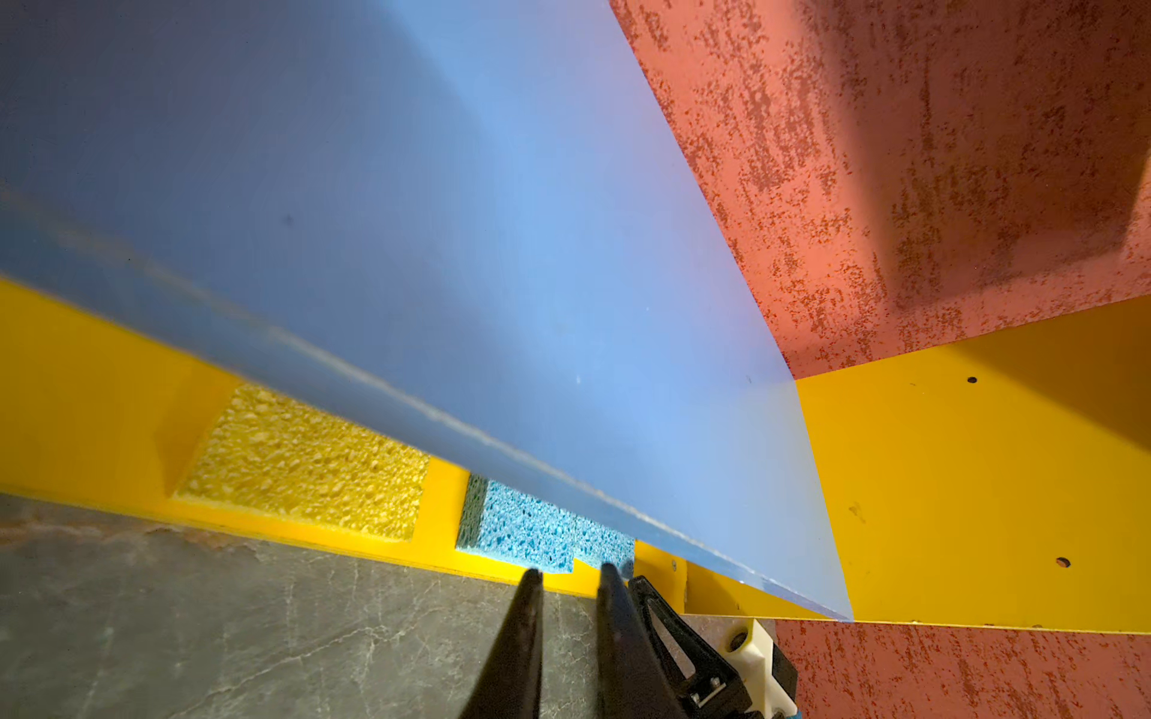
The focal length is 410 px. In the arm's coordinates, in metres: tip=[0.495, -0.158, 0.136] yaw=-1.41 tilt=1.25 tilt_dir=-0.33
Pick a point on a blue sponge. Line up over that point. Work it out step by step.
Blue sponge: pixel (517, 530)
Where the gripper would land: (312, 594)
Error right in the picture: about 0.081 m
Error up in the picture: about 0.028 m
Picture right, in the arm's axes = (cos(yaw), sin(yaw)) = (cos(-1.41), sin(-1.41)) = (0.160, -0.987)
Picture up, in the arm's axes = (-sin(yaw), cos(yaw)) = (0.987, 0.160)
Move = error right * picture right + error up * picture up = 0.081 * (0.160, -0.987) + 0.028 * (0.987, 0.160) = (0.041, -0.075) m
Target = tip + move = (0.495, -0.158) + (0.041, -0.075) = (0.536, -0.233) m
Distance to move = sqrt(0.041^2 + (-0.075)^2) = 0.085 m
Lined up before the move (within 0.02 m)? 0.085 >= 0.02, so no
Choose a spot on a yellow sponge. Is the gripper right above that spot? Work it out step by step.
Yellow sponge: pixel (285, 460)
Where the gripper would land: (312, 594)
Error right in the picture: about -0.034 m
Error up in the picture: about 0.036 m
Picture right, in the arm's axes = (cos(yaw), sin(yaw)) = (cos(-1.41), sin(-1.41)) = (0.160, -0.987)
Picture up, in the arm's axes = (-sin(yaw), cos(yaw)) = (0.987, 0.160)
Move = error right * picture right + error up * picture up = -0.034 * (0.160, -0.987) + 0.036 * (0.987, 0.160) = (0.030, 0.039) m
Target = tip + move = (0.495, -0.158) + (0.030, 0.039) = (0.525, -0.119) m
Distance to move = sqrt(0.030^2 + 0.039^2) = 0.049 m
Lined up (within 0.02 m)? 0.049 >= 0.02, so no
